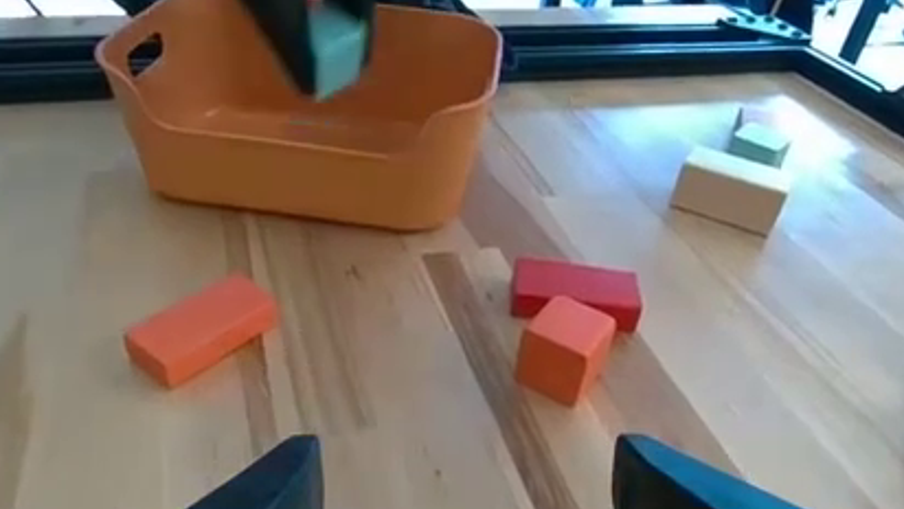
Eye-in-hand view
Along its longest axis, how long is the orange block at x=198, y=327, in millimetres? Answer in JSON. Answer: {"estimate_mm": 65}
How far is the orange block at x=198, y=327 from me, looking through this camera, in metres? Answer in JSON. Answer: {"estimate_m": 0.303}
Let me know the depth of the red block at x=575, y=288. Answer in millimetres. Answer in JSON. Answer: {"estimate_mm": 338}
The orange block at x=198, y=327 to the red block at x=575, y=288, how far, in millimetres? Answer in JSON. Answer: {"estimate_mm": 173}
